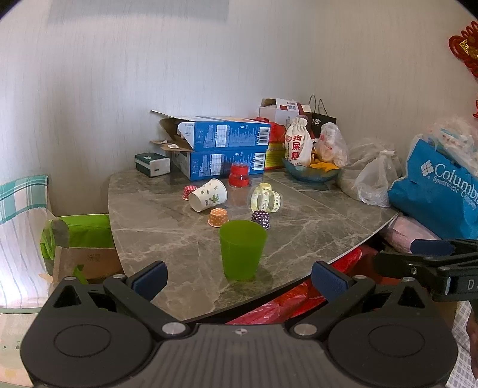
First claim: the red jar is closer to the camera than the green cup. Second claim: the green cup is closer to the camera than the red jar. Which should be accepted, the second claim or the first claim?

the second claim

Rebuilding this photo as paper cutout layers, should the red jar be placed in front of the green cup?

no

